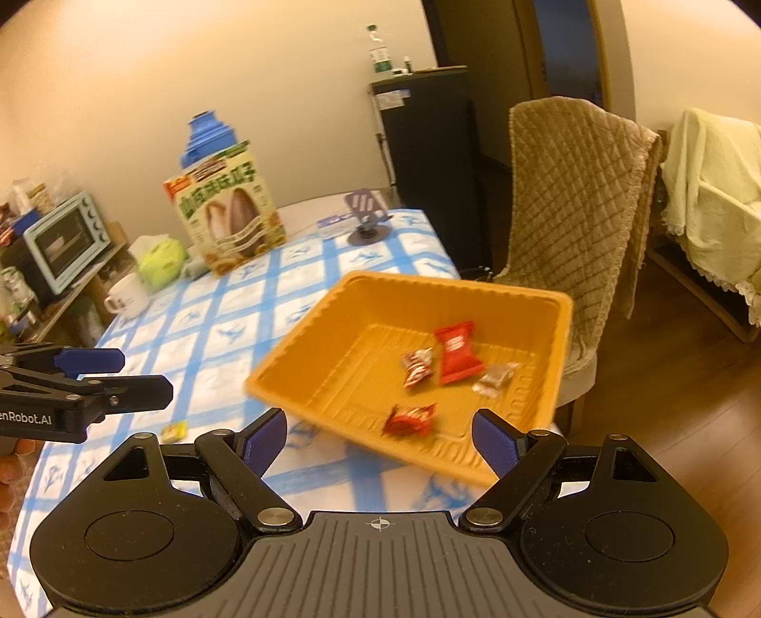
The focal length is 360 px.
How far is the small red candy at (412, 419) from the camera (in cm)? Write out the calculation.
True size ≈ 4.5 cm
Endpoints: (386, 421), (434, 419)
Apparent size = sqrt((434 - 386)^2 + (421 - 419)^2) = 48 px
Distance = focal length * true size / apparent size = 360 * 4.5 / 48 = 33.8 cm
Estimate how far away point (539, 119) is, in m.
0.665
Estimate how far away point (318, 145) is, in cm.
120.8
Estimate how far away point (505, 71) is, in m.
2.108
